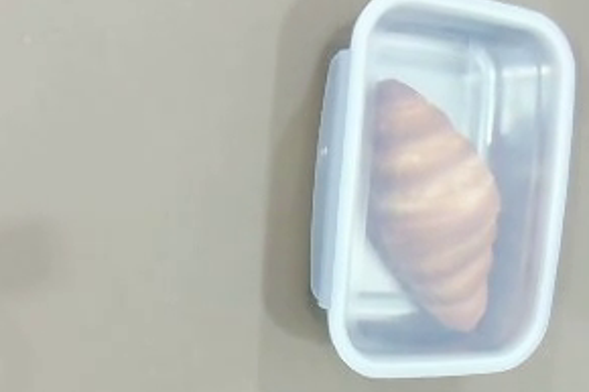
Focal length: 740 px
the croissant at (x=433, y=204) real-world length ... 12.1 cm.
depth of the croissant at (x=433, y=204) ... 41.5 cm.
